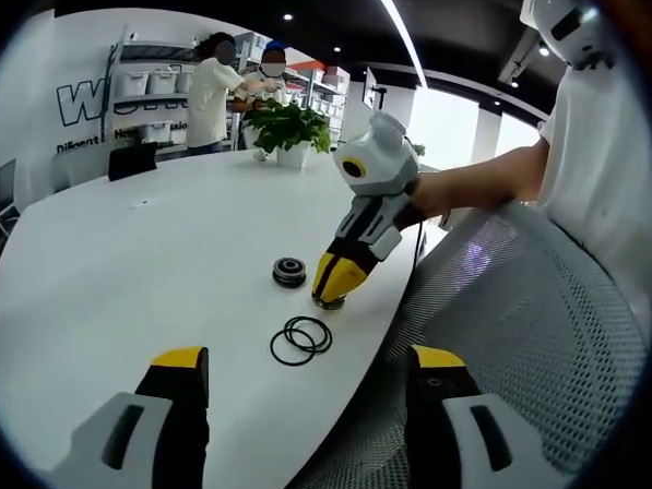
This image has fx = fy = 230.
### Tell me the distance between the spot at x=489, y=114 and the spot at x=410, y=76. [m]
2.282 metres

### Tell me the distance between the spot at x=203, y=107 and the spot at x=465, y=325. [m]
1.779 metres

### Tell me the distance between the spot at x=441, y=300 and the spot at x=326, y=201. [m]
0.430 metres

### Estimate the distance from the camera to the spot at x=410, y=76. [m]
4.546 metres

